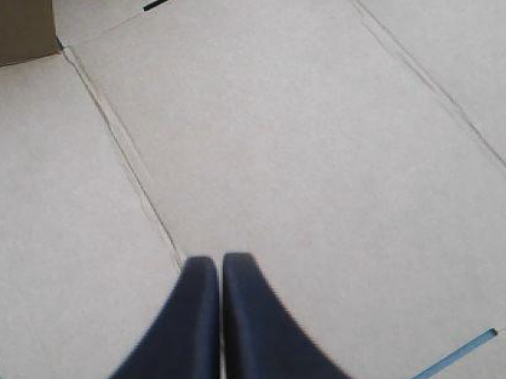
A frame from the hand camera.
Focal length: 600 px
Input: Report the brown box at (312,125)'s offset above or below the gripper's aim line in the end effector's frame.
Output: 3.9 centimeters down
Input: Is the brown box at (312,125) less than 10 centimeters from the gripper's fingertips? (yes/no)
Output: no
